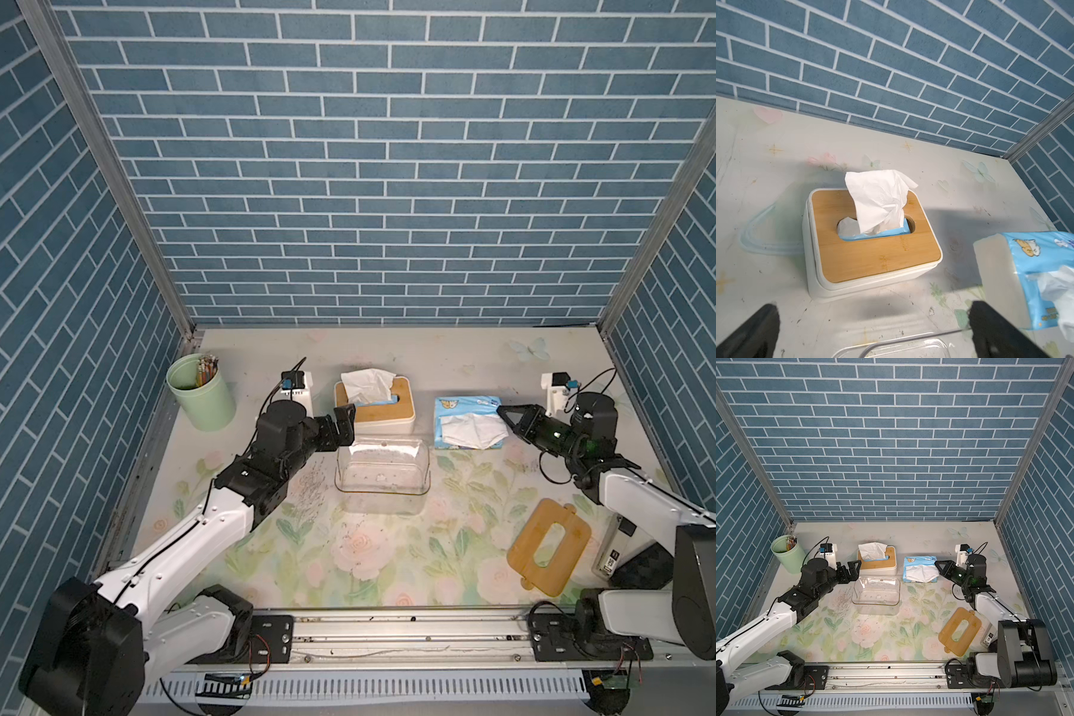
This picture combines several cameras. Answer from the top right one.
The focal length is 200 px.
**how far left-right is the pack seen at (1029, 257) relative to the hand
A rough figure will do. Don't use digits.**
One hundred ninety-three millimetres to the right.

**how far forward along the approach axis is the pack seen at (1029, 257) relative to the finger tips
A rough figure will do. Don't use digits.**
One hundred twenty-six millimetres.

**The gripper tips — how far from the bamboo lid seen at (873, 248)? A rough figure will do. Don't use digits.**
One hundred fifty-five millimetres.

